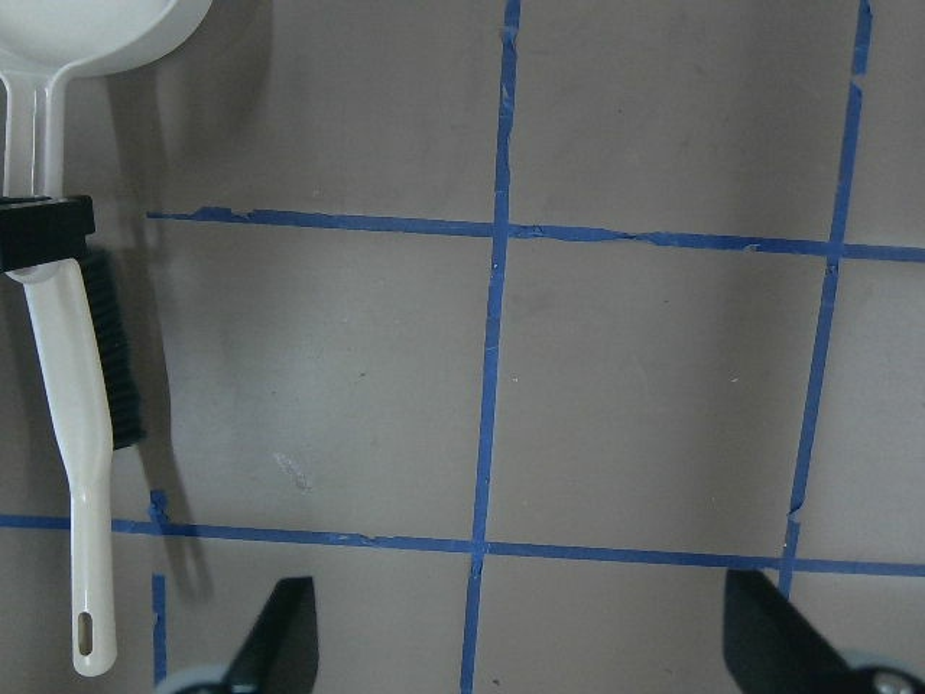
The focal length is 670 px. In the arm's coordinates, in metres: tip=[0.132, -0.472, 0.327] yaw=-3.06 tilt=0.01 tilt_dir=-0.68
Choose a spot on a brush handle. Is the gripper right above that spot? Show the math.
Brush handle: pixel (62, 324)
Spot straight below the gripper: (488, 380)
Error right in the image ≈ -0.274 m
Error up in the image ≈ 0.050 m
Image right, in the arm's axes = (cos(yaw), sin(yaw)) = (cos(-3.06), sin(-3.06)) = (-0.997, -0.082)
Image up, in the arm's axes = (-sin(yaw), cos(yaw)) = (0.082, -0.997)
Move = error right * image right + error up * image up = -0.274 * (-0.997, -0.082) + 0.050 * (0.082, -0.997) = (0.277, -0.027) m
New position = tip + move = (0.132, -0.472) + (0.277, -0.027) = (0.409, -0.499) m
Distance to move = sqrt(0.277^2 + (-0.027)^2) = 0.278 m
Lined up (within 0.02 m)? 0.278 >= 0.02, so no
